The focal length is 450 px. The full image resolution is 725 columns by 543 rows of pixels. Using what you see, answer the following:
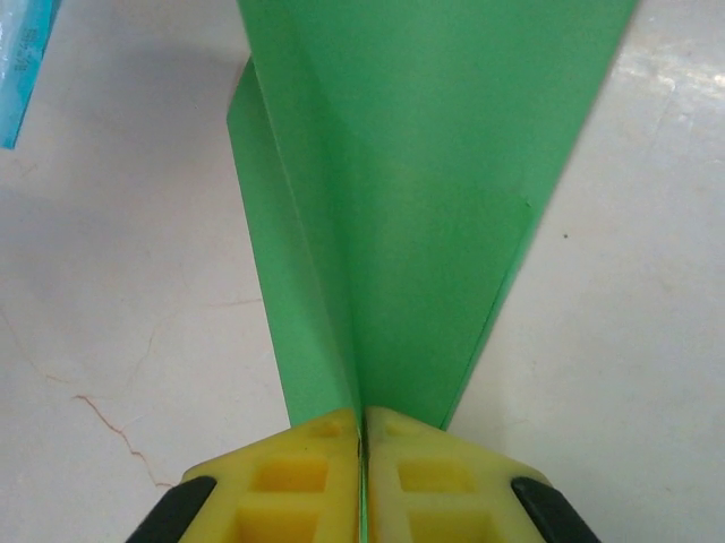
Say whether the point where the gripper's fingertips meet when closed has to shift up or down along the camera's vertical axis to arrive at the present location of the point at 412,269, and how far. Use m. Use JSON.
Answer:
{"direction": "up", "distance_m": 0.034}

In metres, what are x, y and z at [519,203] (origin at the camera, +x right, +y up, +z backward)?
(0.032, 0.014, -0.090)

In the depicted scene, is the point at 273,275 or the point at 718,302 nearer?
the point at 718,302

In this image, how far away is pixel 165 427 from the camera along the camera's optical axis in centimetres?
12.7

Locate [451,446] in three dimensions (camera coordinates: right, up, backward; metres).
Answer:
(0.015, -0.029, -0.074)

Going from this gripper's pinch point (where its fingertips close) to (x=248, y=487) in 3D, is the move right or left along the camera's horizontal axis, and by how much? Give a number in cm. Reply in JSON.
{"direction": "left", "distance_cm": 1.7}

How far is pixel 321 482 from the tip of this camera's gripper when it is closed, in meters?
0.023

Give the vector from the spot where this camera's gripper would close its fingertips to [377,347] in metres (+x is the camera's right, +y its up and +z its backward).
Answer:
(0.003, 0.017, -0.006)

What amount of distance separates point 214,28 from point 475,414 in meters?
0.143

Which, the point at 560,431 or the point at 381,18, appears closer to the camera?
the point at 560,431

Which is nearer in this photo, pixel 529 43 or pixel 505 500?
pixel 505 500

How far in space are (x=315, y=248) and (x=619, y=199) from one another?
0.067 metres

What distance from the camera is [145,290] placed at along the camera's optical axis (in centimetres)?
14.1

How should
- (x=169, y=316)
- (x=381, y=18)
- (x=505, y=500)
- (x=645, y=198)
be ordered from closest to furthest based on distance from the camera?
(x=505, y=500) → (x=645, y=198) → (x=381, y=18) → (x=169, y=316)

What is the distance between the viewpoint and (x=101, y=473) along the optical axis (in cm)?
13.7

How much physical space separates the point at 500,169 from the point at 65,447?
6.34 inches

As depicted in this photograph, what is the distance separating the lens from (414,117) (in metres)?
0.103

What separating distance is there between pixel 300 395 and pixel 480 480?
52 millimetres

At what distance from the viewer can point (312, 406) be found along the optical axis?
4.11 inches

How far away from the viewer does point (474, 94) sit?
0.097 m

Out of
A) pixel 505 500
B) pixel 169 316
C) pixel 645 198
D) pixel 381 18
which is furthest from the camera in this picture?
pixel 169 316

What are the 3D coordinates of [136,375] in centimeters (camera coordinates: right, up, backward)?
(-6.9, -3.2, -13.7)

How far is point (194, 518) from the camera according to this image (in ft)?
0.180

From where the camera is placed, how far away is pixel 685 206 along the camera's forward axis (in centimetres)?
7.6

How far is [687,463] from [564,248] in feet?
0.131

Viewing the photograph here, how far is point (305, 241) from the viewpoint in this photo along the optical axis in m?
0.113

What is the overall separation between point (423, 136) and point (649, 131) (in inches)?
1.74
